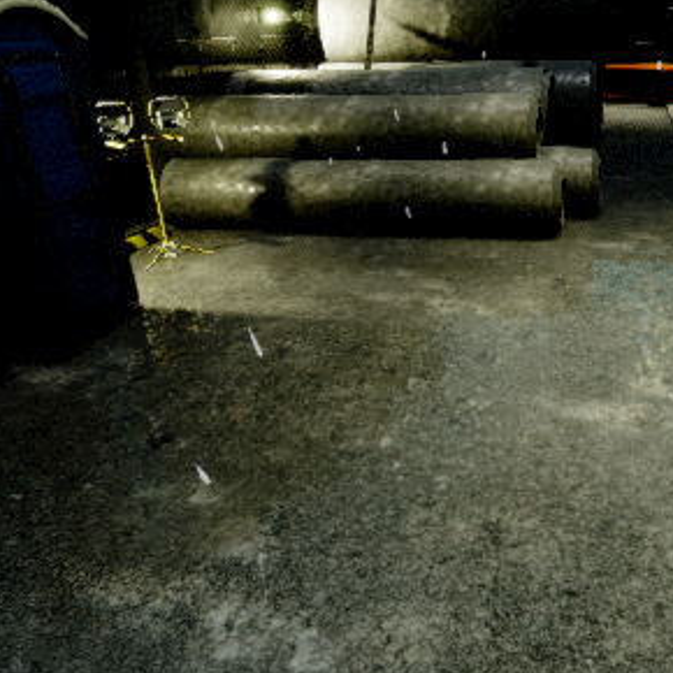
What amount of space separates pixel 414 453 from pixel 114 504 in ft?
6.28

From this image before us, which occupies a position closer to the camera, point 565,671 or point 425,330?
point 565,671

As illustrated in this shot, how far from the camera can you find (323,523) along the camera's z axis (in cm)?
446

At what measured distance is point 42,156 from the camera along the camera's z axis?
284 inches

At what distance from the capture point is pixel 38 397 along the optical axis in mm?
6598

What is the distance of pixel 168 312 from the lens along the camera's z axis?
832cm

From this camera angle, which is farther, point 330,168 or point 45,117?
point 330,168

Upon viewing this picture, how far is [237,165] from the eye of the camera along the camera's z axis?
1121 centimetres

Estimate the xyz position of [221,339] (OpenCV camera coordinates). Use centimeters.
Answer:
(-104, 5, 743)

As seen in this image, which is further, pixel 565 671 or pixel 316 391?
pixel 316 391

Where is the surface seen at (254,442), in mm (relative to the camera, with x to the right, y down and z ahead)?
(-557, 769, 5491)

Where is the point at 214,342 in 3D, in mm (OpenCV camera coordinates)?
(-1096, 77, 7389)

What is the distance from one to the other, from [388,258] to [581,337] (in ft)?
11.3

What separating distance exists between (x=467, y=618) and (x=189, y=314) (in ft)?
17.6

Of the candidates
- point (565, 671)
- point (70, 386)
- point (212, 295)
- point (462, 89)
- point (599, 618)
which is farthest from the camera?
point (462, 89)

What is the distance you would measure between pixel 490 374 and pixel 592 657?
3.13 metres

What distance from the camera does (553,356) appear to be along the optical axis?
631 centimetres

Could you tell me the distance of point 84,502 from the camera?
16.5 feet

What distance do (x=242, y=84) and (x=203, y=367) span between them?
26.6 ft

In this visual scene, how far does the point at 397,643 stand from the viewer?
3473mm

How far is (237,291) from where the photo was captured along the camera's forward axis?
8.79 metres

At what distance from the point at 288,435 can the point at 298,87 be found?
9053 mm

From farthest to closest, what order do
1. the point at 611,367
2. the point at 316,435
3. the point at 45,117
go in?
the point at 45,117, the point at 611,367, the point at 316,435
